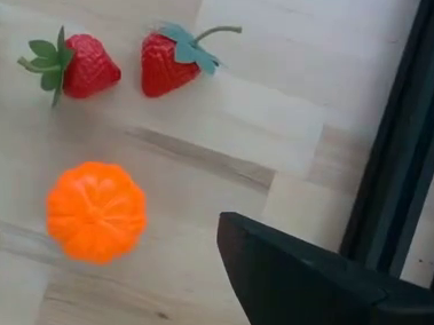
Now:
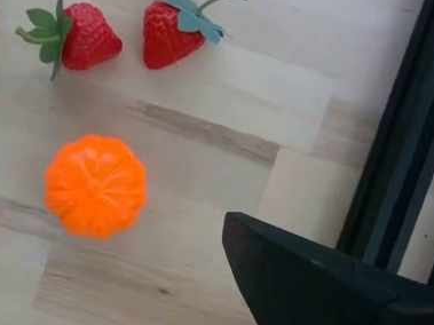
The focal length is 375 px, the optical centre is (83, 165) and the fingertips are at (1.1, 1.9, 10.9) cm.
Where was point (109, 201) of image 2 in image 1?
[109, 227]
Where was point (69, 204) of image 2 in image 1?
[70, 230]
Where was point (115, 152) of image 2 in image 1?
[114, 179]
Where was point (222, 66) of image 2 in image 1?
[218, 95]
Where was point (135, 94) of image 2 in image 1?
[134, 120]
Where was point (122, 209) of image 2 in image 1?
[122, 235]
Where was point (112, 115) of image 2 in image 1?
[112, 141]
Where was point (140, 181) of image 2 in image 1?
[139, 207]
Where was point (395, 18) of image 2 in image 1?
[382, 50]
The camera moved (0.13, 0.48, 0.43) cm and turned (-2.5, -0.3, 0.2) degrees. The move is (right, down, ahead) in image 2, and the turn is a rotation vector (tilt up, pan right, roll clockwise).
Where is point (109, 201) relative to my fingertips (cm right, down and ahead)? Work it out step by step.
In image 1: (109, 227)
Lens distortion: small
Corrected for the turn = (109, 227) rotated by (2.5, 0.3, -0.2) degrees = (111, 210)
Parallax in y = 210 - 201 = 9 px, too small to triangulate
Estimated depth ≈ 17.4 cm
Right of the camera = (x - centre x) * depth / focal length = (109 - 83) * 17.4 / 375 = 1.2 cm
Down from the camera = (y - centre y) * depth / focal length = (201 - 165) * 17.4 / 375 = 1.7 cm
From the fingertips = (right, down, depth) - fingertips = (1.2, 1.7, 17.4) - (1.1, 1.9, 10.9) = (0.1, -0.2, 6.5) cm
If I closed now, would that point be between the fingertips? no
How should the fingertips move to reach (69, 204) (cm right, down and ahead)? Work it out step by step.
In image 1: (70, 230)
Lens distortion: small
Corrected for the turn = (70, 230) rotated by (2.5, 0.3, -0.2) degrees = (72, 213)
Parallax in y = 213 - 204 = 9 px, too small to triangulate
Estimated depth ≈ 17.7 cm
Right of the camera = (x - centre x) * depth / focal length = (69 - 83) * 17.7 / 375 = -0.7 cm
Down from the camera = (y - centre y) * depth / focal length = (204 - 165) * 17.7 / 375 = 1.8 cm
From the fingertips = (right, down, depth) - fingertips = (-0.7, 1.8, 17.7) - (1.1, 1.9, 10.9) = (-1.8, -0.1, 6.8) cm
If I closed now, would that point be between the fingertips? no
